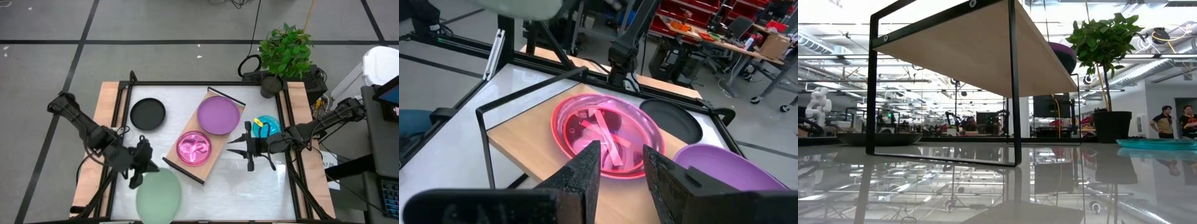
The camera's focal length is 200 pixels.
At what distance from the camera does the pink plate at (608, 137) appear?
269mm
